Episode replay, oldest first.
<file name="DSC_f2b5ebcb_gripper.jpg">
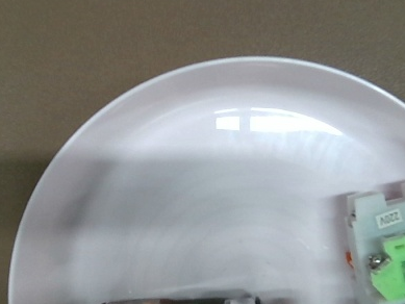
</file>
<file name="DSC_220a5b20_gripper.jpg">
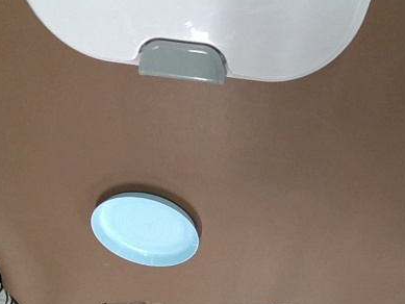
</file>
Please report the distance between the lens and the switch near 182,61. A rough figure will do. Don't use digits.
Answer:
thirty centimetres
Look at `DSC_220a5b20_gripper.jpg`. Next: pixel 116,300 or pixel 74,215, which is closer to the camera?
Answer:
pixel 74,215
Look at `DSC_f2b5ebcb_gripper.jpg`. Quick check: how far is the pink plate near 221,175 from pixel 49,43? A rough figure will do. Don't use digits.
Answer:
nine centimetres
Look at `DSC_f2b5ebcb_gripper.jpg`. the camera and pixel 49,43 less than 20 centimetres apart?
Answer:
yes
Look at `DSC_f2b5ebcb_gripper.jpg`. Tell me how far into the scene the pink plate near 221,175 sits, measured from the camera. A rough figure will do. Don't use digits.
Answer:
sixteen centimetres
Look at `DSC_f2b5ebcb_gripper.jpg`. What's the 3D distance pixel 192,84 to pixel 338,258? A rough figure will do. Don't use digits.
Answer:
nine centimetres
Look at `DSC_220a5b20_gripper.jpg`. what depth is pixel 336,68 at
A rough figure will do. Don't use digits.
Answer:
forty-six centimetres
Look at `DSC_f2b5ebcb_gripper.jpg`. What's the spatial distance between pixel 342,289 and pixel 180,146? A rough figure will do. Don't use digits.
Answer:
nine centimetres
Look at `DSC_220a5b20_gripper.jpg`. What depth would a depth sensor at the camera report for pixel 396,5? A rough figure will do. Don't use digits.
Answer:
forty centimetres
